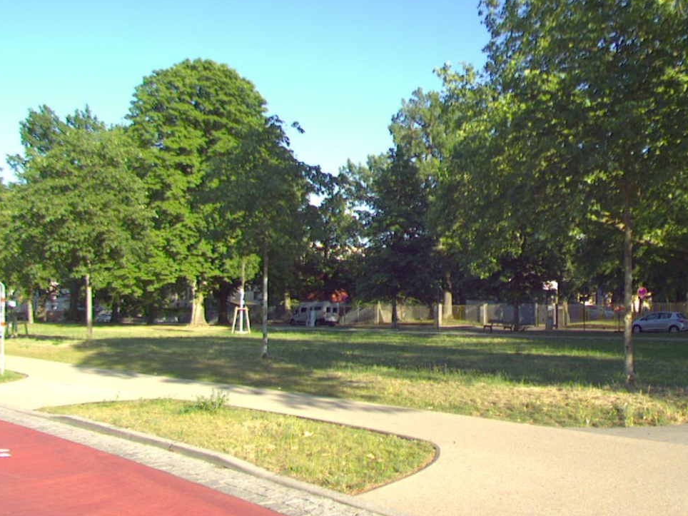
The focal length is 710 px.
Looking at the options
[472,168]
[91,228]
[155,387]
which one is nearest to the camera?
[155,387]

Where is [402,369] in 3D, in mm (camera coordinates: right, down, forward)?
(1252, 2261, 14728)

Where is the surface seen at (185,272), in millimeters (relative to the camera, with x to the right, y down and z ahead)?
(-10546, 1021, 49605)

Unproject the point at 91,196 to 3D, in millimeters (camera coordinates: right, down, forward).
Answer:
(-8286, -1953, 24880)

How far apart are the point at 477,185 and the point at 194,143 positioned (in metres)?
27.9

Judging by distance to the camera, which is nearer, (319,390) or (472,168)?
(319,390)

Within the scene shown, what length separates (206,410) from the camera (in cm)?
1034

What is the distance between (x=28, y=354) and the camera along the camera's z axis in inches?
975

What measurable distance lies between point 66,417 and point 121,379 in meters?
5.66

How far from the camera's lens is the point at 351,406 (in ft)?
33.5

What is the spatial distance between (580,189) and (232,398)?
618 centimetres

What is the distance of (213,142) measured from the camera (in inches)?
2147

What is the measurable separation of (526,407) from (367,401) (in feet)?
8.67

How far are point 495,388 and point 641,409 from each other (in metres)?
2.66

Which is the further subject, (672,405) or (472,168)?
(472,168)

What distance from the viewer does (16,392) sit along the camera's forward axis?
14.5m

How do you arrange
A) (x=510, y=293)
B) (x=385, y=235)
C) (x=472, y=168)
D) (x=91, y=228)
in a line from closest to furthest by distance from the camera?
(x=91, y=228) < (x=472, y=168) < (x=510, y=293) < (x=385, y=235)

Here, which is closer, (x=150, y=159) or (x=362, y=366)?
(x=362, y=366)

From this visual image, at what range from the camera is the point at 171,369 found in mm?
17031

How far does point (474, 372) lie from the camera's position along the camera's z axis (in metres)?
14.2

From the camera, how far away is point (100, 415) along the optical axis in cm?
1016

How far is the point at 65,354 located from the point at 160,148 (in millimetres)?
31686

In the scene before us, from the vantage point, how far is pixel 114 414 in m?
10.2
